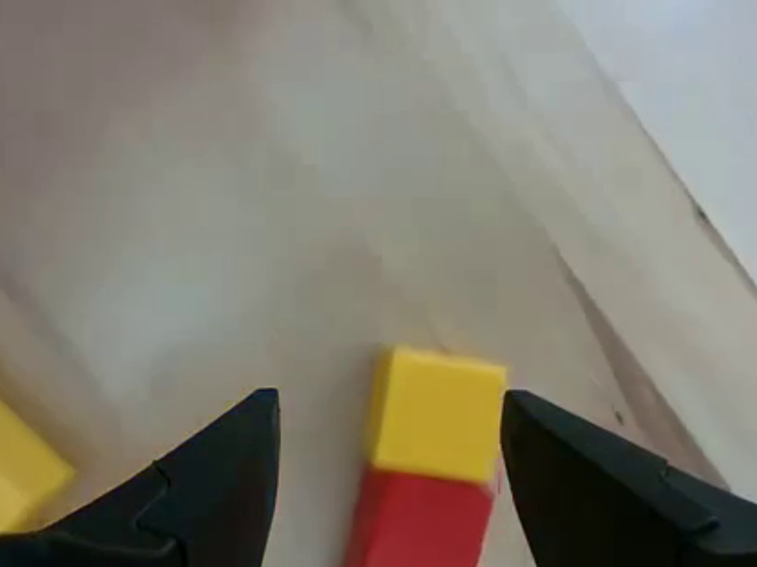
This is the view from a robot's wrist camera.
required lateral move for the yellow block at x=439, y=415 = Right
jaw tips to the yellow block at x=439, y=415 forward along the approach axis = 4 centimeters
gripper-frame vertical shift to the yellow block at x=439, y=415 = Down: 2 centimeters
